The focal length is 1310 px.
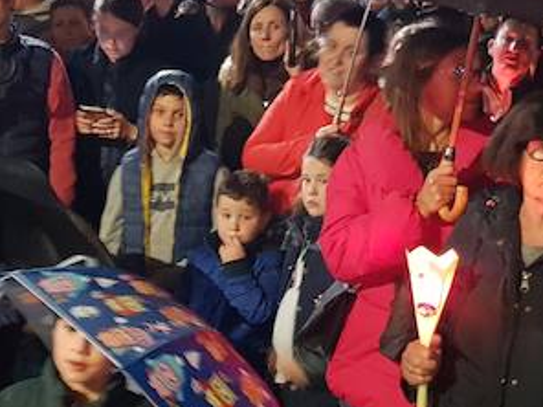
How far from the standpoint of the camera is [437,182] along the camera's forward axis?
357 centimetres

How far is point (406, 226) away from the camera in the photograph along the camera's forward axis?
3.60 meters

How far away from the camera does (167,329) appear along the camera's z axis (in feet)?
9.48

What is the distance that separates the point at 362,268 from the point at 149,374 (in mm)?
1100

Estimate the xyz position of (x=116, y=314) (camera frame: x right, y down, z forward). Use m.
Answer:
(-0.34, 0.24, 2.86)

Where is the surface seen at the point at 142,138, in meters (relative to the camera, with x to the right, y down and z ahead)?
(-0.53, -0.27, 5.37)

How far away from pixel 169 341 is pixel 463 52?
57.6 inches

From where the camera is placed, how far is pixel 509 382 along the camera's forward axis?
3388 millimetres

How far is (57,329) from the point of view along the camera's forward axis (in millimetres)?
3141

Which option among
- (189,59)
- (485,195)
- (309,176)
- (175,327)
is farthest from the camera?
(189,59)

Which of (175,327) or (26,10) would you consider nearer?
(175,327)

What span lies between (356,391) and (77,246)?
90 cm

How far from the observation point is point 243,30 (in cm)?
611

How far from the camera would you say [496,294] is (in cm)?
338

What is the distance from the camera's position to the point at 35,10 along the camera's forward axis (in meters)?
7.16

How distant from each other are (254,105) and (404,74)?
2238mm

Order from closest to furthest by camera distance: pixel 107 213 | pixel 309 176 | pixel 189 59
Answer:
pixel 309 176 < pixel 107 213 < pixel 189 59

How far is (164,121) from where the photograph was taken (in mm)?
5290

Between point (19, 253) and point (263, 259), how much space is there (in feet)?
4.83

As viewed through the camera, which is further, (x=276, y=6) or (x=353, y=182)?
(x=276, y=6)

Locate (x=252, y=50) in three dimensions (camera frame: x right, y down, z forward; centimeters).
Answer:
(-9, -71, 605)

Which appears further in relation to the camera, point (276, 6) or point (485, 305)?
point (276, 6)

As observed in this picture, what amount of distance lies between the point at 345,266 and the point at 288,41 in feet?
8.35
